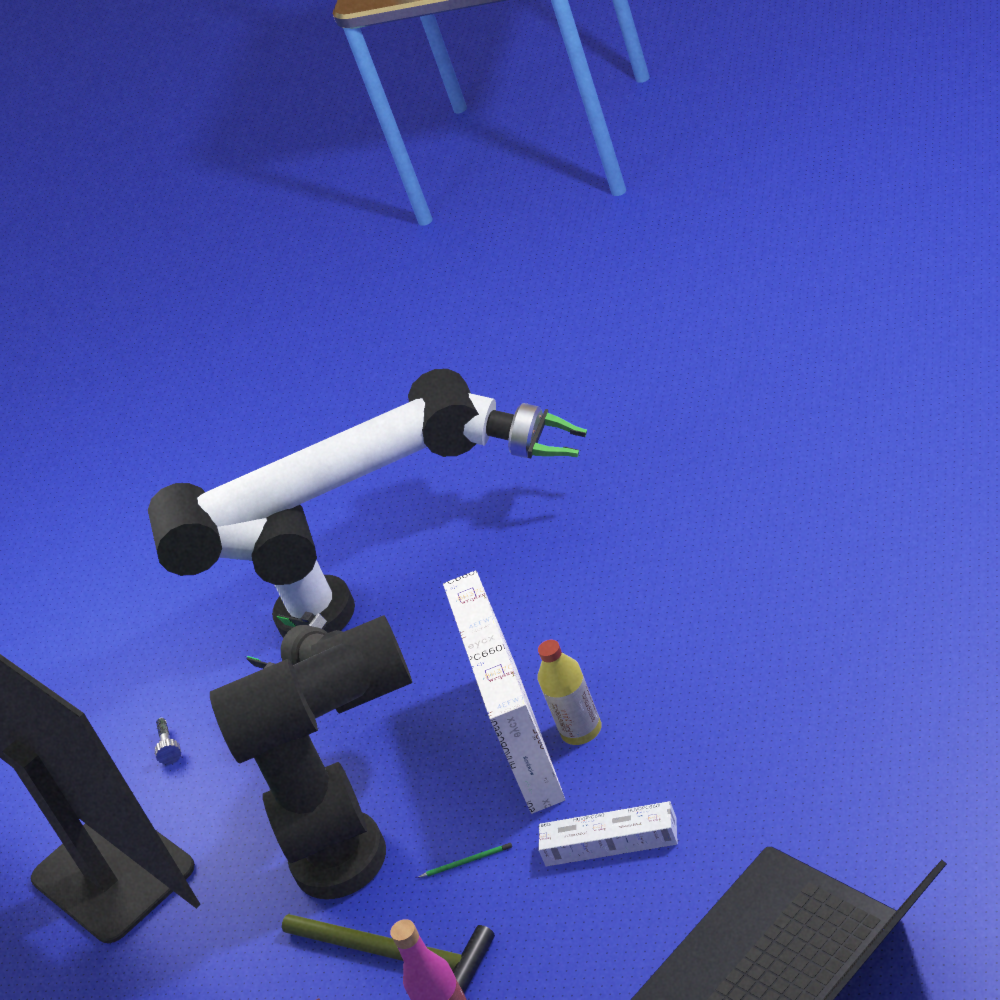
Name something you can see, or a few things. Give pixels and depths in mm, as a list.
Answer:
- bottle [423,967]: 2620 mm

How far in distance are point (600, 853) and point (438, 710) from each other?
403 mm

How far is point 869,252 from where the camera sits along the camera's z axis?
3693 mm

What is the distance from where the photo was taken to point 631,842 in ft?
9.425

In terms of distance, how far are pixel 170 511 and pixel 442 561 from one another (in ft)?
1.478

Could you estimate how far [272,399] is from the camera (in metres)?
3.884

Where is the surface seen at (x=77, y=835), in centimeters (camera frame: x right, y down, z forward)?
(-58.0, 46.0, 303.1)

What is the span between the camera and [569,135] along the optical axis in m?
4.246

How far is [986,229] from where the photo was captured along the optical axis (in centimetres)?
364.6

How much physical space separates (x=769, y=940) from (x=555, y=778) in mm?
397

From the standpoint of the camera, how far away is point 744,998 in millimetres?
2651

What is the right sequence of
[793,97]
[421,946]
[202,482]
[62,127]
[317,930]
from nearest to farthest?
1. [421,946]
2. [317,930]
3. [202,482]
4. [793,97]
5. [62,127]

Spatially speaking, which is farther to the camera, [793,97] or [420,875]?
[793,97]

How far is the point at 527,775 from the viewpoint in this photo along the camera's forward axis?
2.942 meters

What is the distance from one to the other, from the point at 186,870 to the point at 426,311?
4.108ft

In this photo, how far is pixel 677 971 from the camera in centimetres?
271.0

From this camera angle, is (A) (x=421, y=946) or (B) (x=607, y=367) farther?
(B) (x=607, y=367)

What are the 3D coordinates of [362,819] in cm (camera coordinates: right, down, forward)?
(-18.4, 42.9, 296.3)
